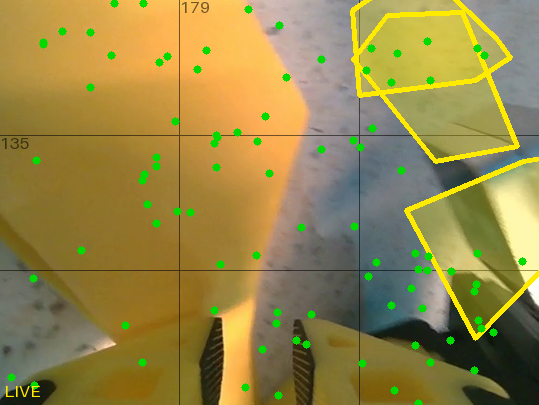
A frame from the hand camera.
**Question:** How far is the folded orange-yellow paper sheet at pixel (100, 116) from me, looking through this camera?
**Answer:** ~73 mm

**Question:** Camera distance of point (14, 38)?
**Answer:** ~63 mm

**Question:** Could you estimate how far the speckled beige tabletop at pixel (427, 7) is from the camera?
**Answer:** ~162 mm

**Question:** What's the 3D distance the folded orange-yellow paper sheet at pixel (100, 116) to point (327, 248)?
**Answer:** ~92 mm

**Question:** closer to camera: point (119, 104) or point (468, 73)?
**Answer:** point (119, 104)

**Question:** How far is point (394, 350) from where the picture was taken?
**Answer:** ~75 mm

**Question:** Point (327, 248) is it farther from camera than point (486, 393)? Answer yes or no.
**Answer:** yes

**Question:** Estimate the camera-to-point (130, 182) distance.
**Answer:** ~79 mm

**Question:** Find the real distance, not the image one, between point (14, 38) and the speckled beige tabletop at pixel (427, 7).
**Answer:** ~150 mm

